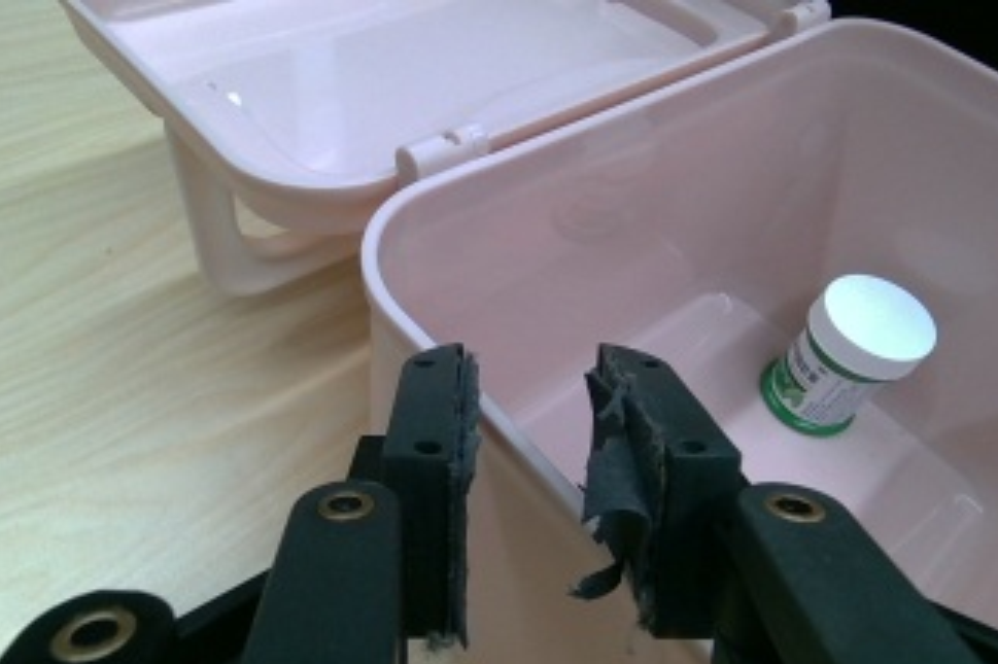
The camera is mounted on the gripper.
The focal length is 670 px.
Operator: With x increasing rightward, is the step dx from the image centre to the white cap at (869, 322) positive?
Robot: yes
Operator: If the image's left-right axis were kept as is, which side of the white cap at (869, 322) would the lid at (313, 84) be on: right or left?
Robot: left
